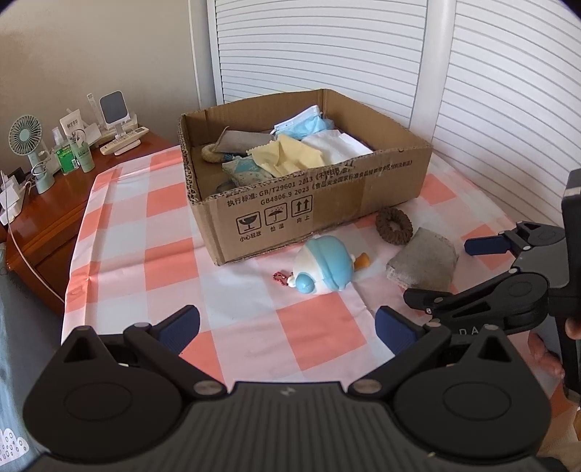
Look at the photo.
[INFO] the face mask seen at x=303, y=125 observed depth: 35.8 cm
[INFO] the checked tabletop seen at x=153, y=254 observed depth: 26.1 cm
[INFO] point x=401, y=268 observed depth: 23.0 cm
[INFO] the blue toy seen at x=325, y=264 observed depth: 20.3 cm
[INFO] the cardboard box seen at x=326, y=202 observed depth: 24.8 cm
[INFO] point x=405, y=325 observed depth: 10.6 cm
